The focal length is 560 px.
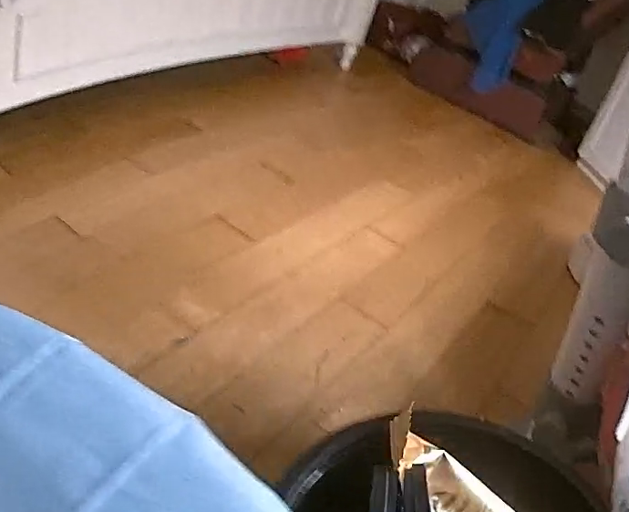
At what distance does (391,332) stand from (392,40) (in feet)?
7.599

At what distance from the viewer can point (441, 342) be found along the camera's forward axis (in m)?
1.177

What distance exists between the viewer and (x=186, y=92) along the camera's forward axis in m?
1.943

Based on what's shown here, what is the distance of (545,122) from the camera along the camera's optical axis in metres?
2.484

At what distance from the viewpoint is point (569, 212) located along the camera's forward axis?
1958 millimetres

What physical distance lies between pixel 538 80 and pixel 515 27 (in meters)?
0.287

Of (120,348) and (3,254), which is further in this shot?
(3,254)

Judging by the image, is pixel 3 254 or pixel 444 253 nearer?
pixel 3 254

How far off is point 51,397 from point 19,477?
38 mm

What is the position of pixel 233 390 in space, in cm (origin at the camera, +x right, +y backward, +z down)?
(-14.3, -95.2, 22.8)

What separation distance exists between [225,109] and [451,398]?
1296 mm

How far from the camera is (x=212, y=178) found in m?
1.508

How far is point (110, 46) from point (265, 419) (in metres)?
1.191

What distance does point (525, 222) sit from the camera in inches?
69.68

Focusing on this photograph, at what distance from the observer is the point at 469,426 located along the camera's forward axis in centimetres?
40.2

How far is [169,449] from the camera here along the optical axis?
20.2cm

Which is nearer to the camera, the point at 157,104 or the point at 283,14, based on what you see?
the point at 157,104

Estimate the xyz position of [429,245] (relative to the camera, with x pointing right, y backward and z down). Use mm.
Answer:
(309, -1497, -32)

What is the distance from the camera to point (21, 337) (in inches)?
8.94

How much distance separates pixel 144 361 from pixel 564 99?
100.16 inches

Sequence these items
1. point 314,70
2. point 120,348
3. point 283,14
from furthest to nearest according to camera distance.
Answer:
point 314,70, point 283,14, point 120,348

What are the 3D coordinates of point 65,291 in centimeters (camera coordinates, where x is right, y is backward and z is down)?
(-50.1, -104.7, 5.4)

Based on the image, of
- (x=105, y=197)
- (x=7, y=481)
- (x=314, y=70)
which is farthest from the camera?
(x=314, y=70)
